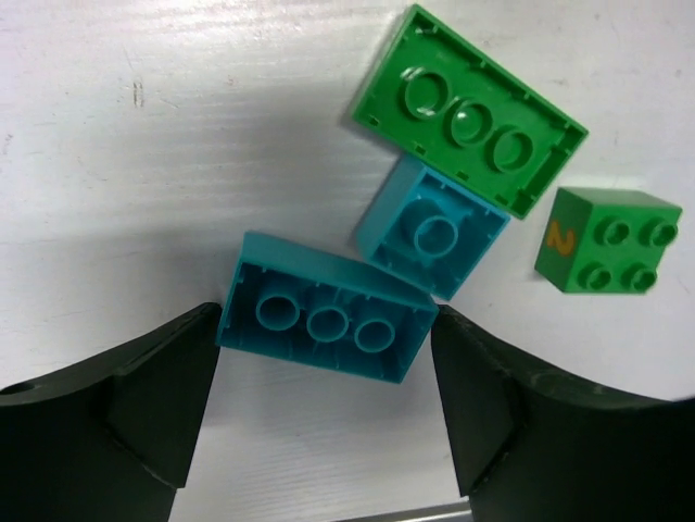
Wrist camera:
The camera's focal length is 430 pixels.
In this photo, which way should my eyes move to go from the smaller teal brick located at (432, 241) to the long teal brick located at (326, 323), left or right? left
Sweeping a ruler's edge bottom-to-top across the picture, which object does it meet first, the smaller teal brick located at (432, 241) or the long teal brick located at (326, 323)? the long teal brick
